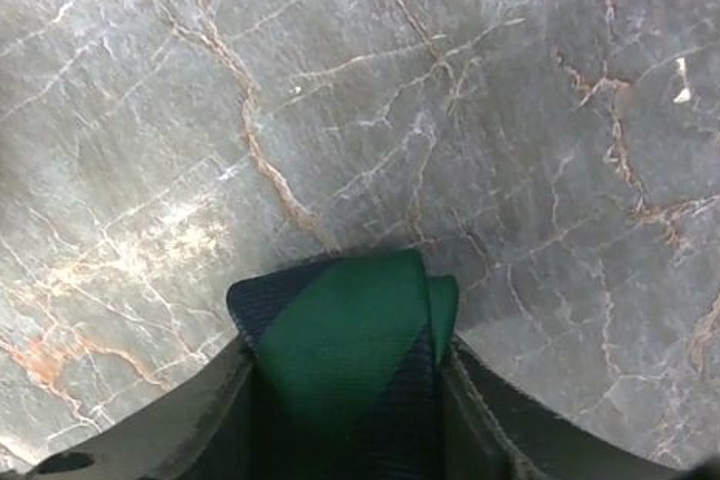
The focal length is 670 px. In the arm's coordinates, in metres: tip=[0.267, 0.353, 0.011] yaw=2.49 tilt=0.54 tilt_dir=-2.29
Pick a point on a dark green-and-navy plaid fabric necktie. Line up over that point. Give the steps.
Dark green-and-navy plaid fabric necktie: at (346, 321)
Going straight down, the gripper lands at: (347, 332)
Offset right in the picture ≈ -0.001 m
Offset up in the picture ≈ 0.014 m
Picture right, in the arm's axes = (cos(yaw), sin(yaw)) = (cos(2.49), sin(2.49)) = (-0.795, 0.606)
Picture up, in the arm's axes = (-sin(yaw), cos(yaw)) = (-0.606, -0.795)
Move = offset right · picture right + offset up · picture up = -0.001 · (-0.795, 0.606) + 0.014 · (-0.606, -0.795) = (-0.008, -0.012) m
Goal = tip + move = (0.267, 0.353) + (-0.008, -0.012) = (0.259, 0.341) m
Length of the move = √((-0.008)² + (-0.012)²) = 0.014 m
Lined up already (within 0.02 m)? 0.014 < 0.02, so yes
